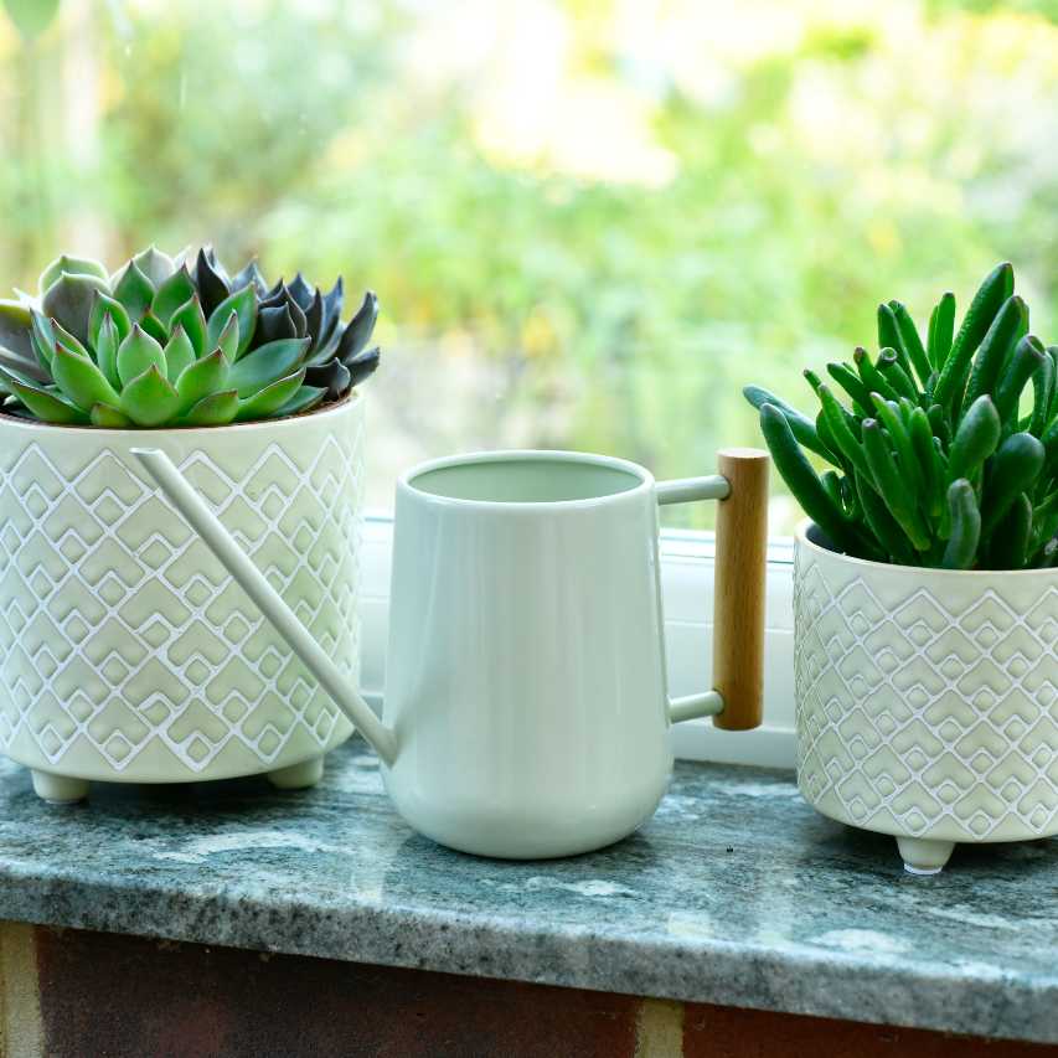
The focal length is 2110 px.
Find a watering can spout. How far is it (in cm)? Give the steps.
Position in the image: (268, 599)
Edge pixels: (142, 448), (395, 758)
Size in the image = √((395 − 142)² + (758 − 448)²) = 400 px
Real size ≈ 14.4 cm
Depth = focal length × real size / size in the image = 2110 × 14.4 / 400 = 76.0 cm
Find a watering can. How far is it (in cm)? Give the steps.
Position in the image: (532, 643)
Edge pixels: (294, 653), (760, 628)
Size in the image = √((760 − 294)² + (653 − 628)²) = 467 px
Real size ≈ 16.9 cm
Depth = focal length × real size / size in the image = 2110 × 16.9 / 467 = 76.4 cm
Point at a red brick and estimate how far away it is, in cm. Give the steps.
Position in the image: (300, 1005)
Edge pixels: (42, 990), (633, 1030)
Size in the image = √((633 − 42)² + (1030 − 990)²) = 592 px
Real size ≈ 22.1 cm
Depth = focal length × real size / size in the image = 2110 × 22.1 / 592 = 78.8 cm
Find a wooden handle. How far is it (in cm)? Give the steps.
Position in the image: (741, 589)
Edge pixels: (738, 728), (743, 448)
Size in the image = √((743 − 738)² + (728 − 448)²) = 280 px
Real size ≈ 10.9 cm
Depth = focal length × real size / size in the image = 2110 × 10.9 / 280 = 82.1 cm
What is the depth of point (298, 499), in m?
0.806
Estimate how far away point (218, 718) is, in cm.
80.2
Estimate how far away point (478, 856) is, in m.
0.790
